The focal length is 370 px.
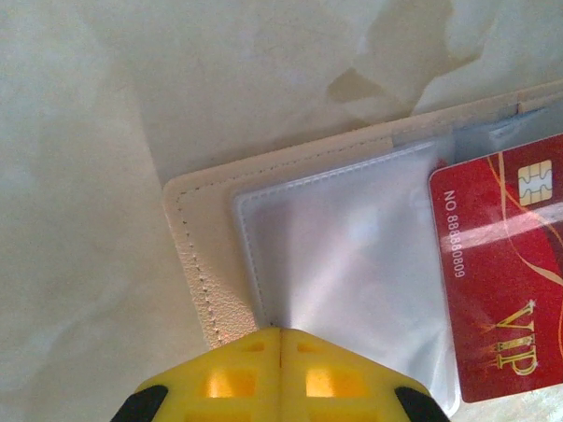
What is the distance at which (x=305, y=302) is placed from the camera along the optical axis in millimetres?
96

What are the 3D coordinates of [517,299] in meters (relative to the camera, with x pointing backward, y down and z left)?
(-0.109, 0.026, -0.071)

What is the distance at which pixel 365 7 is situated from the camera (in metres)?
0.086

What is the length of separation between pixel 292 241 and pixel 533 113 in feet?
0.272

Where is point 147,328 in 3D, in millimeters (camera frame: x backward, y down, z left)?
(-91, 29, 34)

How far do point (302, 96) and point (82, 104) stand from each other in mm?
47

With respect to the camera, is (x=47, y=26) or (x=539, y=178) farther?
(x=539, y=178)

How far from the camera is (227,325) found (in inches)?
3.81

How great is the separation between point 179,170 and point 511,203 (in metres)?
0.087

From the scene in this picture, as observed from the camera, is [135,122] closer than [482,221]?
Yes

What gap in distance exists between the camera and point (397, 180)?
9.6 cm

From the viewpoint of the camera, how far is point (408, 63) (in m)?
0.094

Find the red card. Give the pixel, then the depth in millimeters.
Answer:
(516, 276), 107 millimeters

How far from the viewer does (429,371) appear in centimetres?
11.6

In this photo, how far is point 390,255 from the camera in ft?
0.330

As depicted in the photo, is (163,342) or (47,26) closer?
(47,26)

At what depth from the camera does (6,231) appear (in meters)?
0.075

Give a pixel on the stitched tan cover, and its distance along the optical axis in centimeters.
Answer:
(186, 258), 8.9 centimeters

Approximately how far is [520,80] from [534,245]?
4.8 cm
